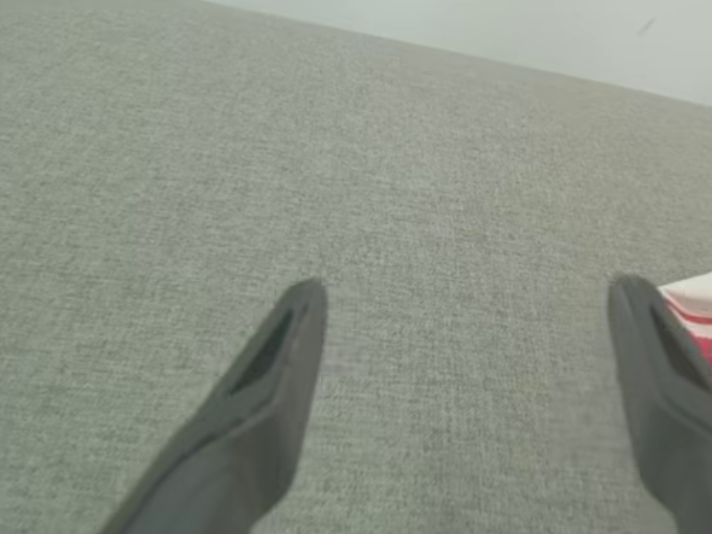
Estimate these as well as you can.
The point at (476, 294) has a depth from the camera of 223 mm.
The estimated depth of the point at (326, 507) from the camera is 166 mm.
The point at (270, 9) lies at roughly 587 mm from the camera.
Of the pair the point at (539, 10) and the point at (584, 115), the one farther out is the point at (539, 10).
